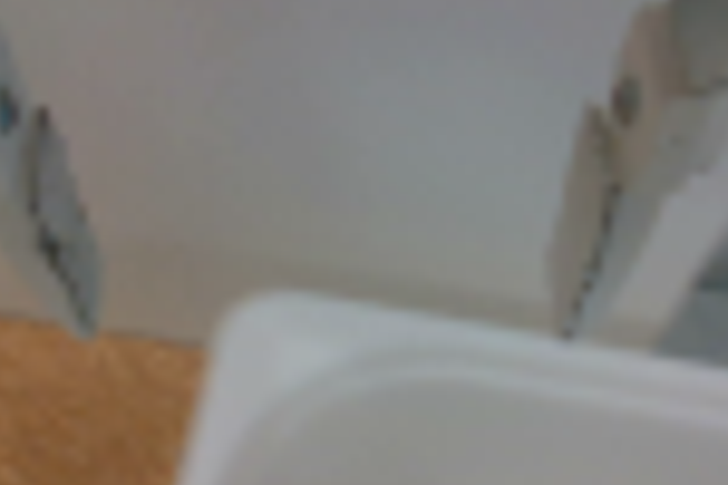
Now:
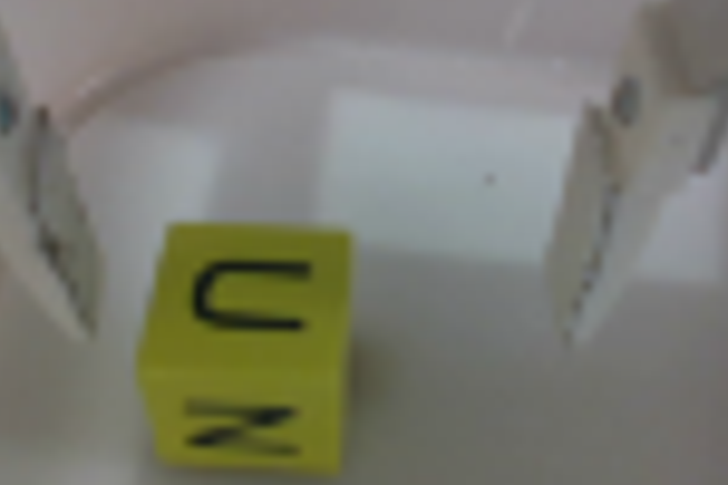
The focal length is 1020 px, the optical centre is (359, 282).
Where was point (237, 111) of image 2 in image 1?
out of view
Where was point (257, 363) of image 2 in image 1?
out of view
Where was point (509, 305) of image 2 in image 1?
out of view
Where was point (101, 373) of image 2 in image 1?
out of view
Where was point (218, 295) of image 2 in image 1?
out of view
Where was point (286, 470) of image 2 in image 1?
out of view
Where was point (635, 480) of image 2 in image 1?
out of view
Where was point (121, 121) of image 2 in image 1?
out of view
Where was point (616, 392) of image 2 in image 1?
out of view
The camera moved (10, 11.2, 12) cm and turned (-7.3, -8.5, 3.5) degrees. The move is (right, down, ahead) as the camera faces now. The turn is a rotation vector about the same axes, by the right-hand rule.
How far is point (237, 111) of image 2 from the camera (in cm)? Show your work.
In image 1: out of view, so can't triangulate
Depth by eye ≈ 25.9 cm
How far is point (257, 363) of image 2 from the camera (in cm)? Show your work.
In image 1: out of view, so can't triangulate
Depth by eye ≈ 17.3 cm
